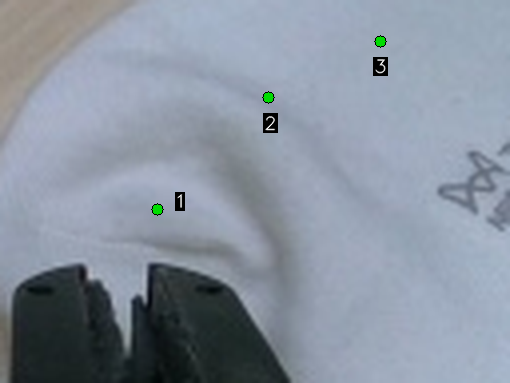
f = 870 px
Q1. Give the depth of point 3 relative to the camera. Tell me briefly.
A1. The camera is 5.5 in from point 3.

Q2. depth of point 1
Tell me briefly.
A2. 4.4 in, roughly.

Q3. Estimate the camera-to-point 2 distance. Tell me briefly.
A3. It's about 4.9 in away.

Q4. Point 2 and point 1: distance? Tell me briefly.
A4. About 1.0 in apart.

